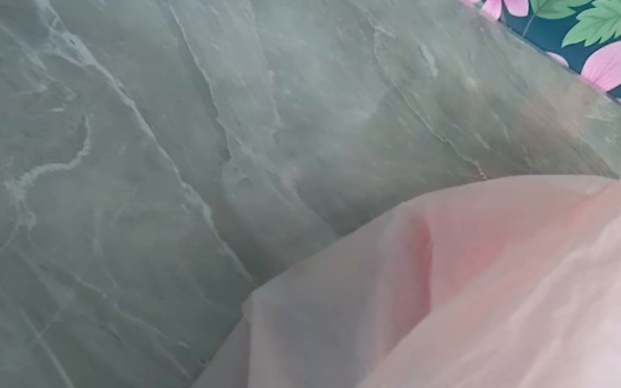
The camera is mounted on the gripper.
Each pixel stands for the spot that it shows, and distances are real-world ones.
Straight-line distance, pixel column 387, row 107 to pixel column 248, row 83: 8 centimeters.
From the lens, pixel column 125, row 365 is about 19 centimeters away.
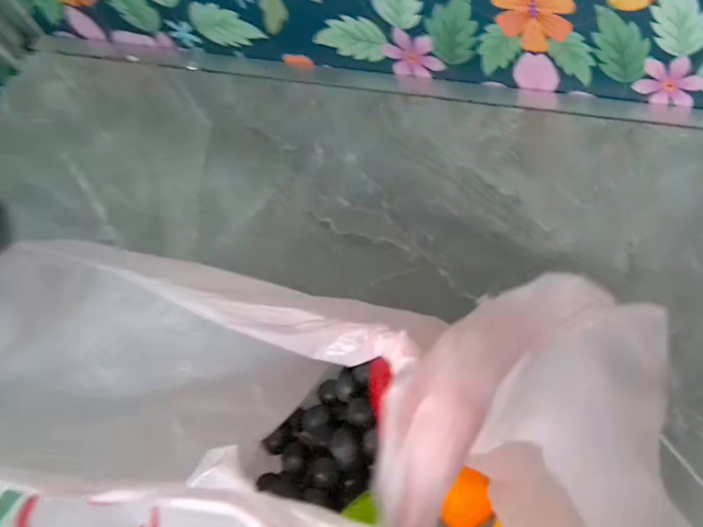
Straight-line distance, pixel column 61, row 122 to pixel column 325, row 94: 27 centimeters.
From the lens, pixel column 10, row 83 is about 77 centimeters away.
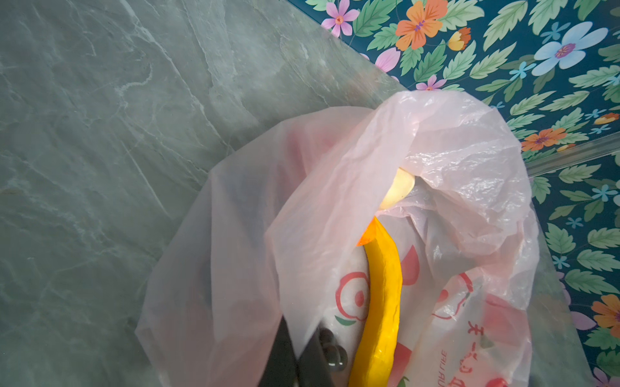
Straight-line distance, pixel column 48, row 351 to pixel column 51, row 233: 6 centimeters.
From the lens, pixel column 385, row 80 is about 40 centimeters away.
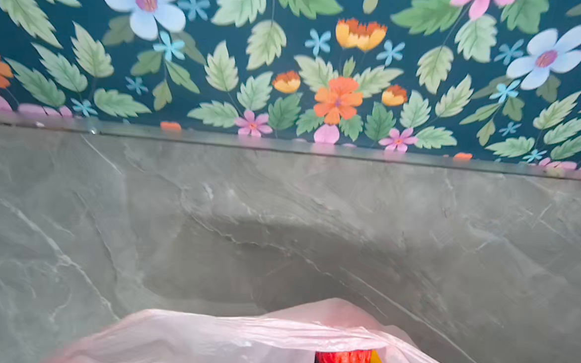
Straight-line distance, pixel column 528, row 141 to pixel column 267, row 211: 46 centimeters.
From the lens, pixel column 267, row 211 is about 48 centimeters away.
